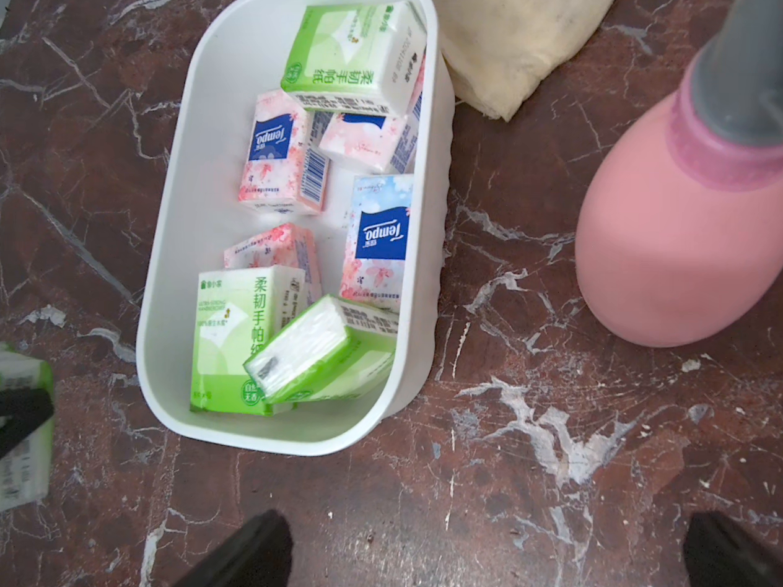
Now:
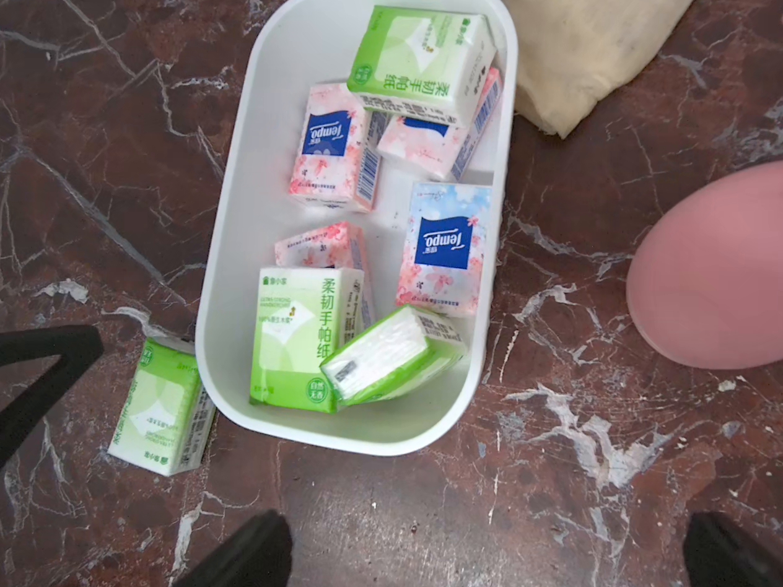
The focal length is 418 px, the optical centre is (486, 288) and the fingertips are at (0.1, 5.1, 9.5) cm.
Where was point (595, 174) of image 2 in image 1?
[542, 155]
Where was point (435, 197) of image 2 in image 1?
[374, 189]
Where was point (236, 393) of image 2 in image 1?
[176, 401]
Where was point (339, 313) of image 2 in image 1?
[273, 312]
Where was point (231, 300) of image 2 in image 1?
[171, 306]
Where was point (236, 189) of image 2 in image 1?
[177, 197]
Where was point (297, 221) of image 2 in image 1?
[249, 229]
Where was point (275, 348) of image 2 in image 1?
[211, 352]
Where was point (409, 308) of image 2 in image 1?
[335, 300]
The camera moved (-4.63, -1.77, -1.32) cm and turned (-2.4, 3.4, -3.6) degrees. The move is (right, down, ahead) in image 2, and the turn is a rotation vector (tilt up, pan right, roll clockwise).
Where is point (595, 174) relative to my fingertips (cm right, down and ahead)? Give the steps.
Same point in image 1: (542, 155)
Lens distortion: small
Corrected for the turn = (542, 155) rotated by (2.4, -3.4, 3.6) degrees = (526, 139)
Disparity in x = 526 − 595 = -69 px
Pixels from centre = 526 − 486 = 40 px
Depth = (focal length × move right − pixels from centre × move ahead) / disparity = (418 × (-4.63) − 40 × (-1.32)) / (-69) = (-1935.34 − (-52.8)) / (-69) = -1882.54 / (-69) = 27.3 cm
Right of the camera ≈ 7.1 cm
Down from the camera ≈ -6.9 cm
From the fingertips = (right, down, depth) − fingertips = (7.1, -6.9, 27.3) − (0.1, 5.1, 9.5) = (7.0, -12.0, 17.8) cm
Between the fingers? no
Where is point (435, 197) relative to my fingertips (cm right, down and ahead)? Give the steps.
Same point in image 1: (374, 189)
Lens distortion: small
Corrected for the turn = (374, 189) rotated by (2.4, -3.4, 3.6) degrees = (353, 161)
Disparity in x = 353 − 435 = -82 px
Pixels from centre = 353 − 486 = -133 px
Depth = (focal length × move right − pixels from centre × move ahead) / disparity = (418 × (-4.63) − (-133) × (-1.32)) / (-82) = (-1935.34 − 175.56) / (-82) = -2110.9 / (-82) = 25.7 cm
Right of the camera ≈ -3.2 cm
Down from the camera ≈ -5.3 cm
From the fingertips = (right, down, depth) − fingertips = (-3.2, -5.3, 25.7) − (0.1, 5.1, 9.5) = (-3.3, -10.4, 16.2) cm
Between the fingers? no
